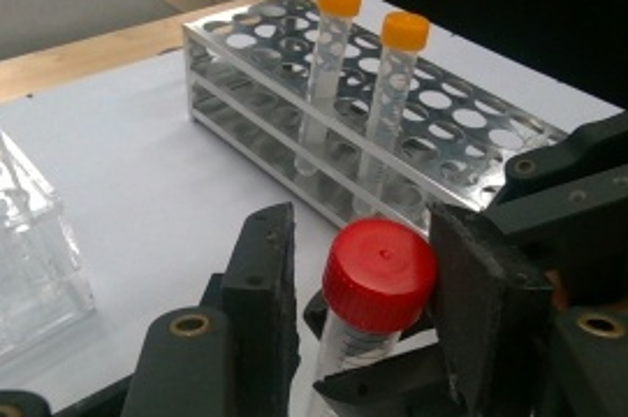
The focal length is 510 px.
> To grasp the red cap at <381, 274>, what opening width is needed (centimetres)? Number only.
2.0
